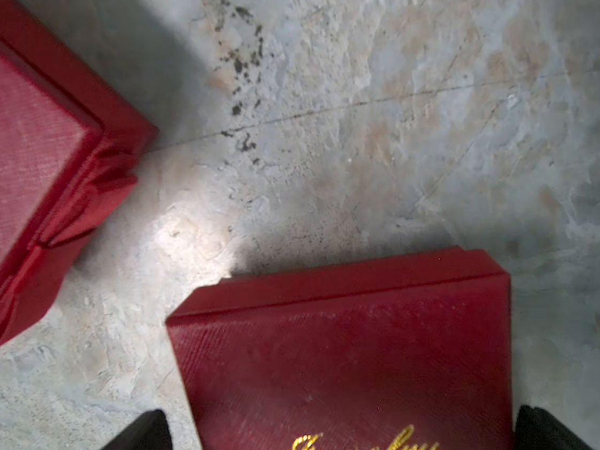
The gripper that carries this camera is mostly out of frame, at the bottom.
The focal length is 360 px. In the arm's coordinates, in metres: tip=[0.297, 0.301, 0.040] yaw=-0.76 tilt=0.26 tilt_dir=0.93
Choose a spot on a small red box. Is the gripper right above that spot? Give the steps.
Small red box: pixel (344, 369)
Spot straight below the gripper: (336, 431)
Error right in the image ≈ 0.003 m
Error up in the image ≈ 0.019 m
Image right, in the arm's axes = (cos(yaw), sin(yaw)) = (cos(-0.76), sin(-0.76)) = (0.725, -0.689)
Image up, in the arm's axes = (-sin(yaw), cos(yaw)) = (0.689, 0.725)
Move = error right × image right + error up × image up = 0.003 × (0.725, -0.689) + 0.019 × (0.689, 0.725) = (0.015, 0.012) m
New position = tip + move = (0.297, 0.301) + (0.015, 0.012) = (0.312, 0.313) m
Length of the move = √(0.015² + 0.012²) = 0.019 m
Lined up (within 0.02 m)? 0.019 < 0.02, so yes
